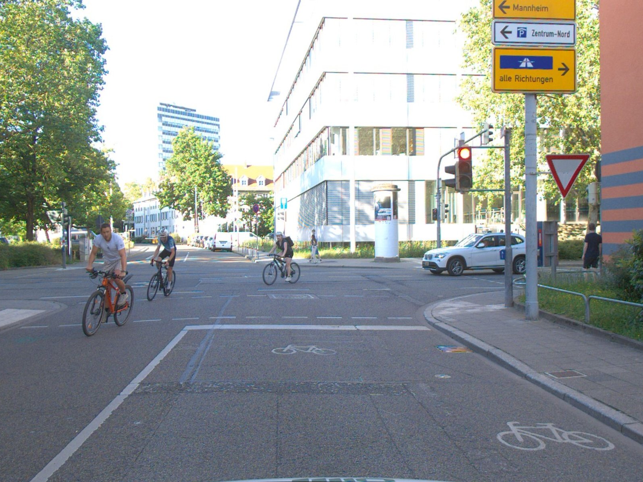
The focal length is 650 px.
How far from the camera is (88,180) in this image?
44669mm

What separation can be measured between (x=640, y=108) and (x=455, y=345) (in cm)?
953

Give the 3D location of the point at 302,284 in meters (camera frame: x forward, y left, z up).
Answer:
(20.44, 0.60, -1.30)

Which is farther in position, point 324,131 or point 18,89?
point 324,131

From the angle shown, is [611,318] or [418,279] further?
[418,279]

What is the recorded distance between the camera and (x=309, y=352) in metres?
8.77

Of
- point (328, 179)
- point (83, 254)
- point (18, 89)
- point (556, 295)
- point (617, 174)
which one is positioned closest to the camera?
point (556, 295)

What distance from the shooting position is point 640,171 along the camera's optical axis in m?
15.9

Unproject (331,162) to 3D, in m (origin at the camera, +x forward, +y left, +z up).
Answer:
(47.02, -0.70, 5.43)

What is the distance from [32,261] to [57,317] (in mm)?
23978

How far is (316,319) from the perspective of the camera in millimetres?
12235

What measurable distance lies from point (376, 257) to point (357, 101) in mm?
15065

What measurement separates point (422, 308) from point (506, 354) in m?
5.69

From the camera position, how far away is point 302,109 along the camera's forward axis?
60.3 metres

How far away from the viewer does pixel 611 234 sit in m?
17.1

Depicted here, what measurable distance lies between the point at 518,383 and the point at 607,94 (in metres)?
12.5

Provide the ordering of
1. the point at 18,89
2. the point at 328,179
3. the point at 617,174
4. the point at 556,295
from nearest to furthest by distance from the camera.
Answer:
the point at 556,295 < the point at 617,174 < the point at 18,89 < the point at 328,179

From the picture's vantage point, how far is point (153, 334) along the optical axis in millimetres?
10543

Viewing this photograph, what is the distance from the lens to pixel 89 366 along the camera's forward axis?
8.03 meters

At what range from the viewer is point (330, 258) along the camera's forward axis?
40.4 meters

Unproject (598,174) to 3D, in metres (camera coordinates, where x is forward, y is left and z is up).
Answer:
(18.97, -8.04, 1.84)

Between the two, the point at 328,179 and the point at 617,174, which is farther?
the point at 328,179

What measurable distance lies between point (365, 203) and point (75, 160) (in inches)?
807
